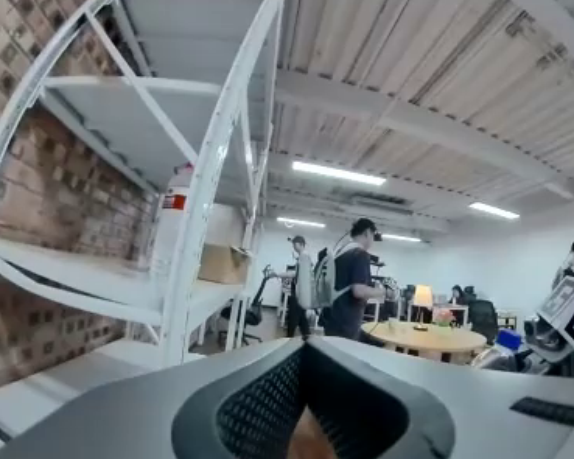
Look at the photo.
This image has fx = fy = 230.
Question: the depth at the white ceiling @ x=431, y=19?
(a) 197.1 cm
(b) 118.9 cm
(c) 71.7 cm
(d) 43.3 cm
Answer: b

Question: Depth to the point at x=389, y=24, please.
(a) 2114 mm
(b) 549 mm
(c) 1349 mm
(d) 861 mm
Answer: c

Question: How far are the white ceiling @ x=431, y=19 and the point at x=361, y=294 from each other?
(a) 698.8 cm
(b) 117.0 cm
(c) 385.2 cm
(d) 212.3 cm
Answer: d

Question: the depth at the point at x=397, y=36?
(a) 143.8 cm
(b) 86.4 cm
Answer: a

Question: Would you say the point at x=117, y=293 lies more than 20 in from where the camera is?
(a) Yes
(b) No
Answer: b

